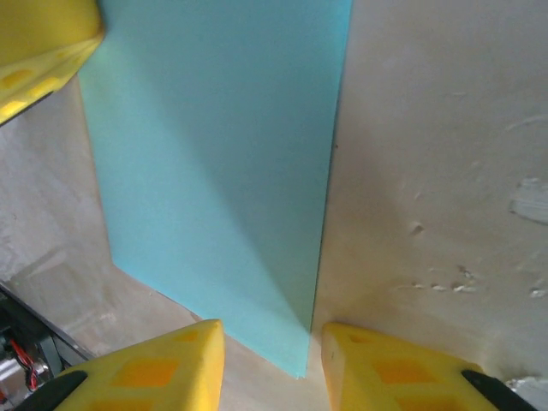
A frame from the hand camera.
Across and up/down, how far is the sheet seen at x=214, y=154 from where the TCP is pointing?
=> Left by 1.7 cm, up by 4.6 cm
How far ahead of your fingertips is the sheet seen at x=214, y=154, counting only the way the gripper faces?
=> 2.1 cm
